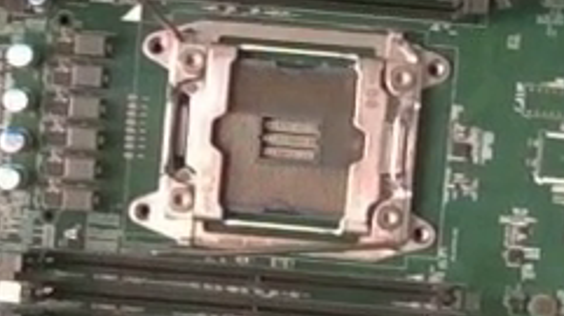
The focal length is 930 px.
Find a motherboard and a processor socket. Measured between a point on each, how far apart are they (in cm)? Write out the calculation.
Motherboard: pixel (239, 186), depth ≈ 31.3 cm
Processor socket: pixel (293, 122), depth ≈ 31.3 cm
Difference in the image plane ≈ 2.8 cm
Depth difference = 31.3 − 31.3 = 0.0 cm
Total distance = √(difference in the image plane² + depth difference²) = √(2.8² + 0.0²) = 2.8 cm
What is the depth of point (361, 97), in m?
0.31
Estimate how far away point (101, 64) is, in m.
0.32
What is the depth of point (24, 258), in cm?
30.2
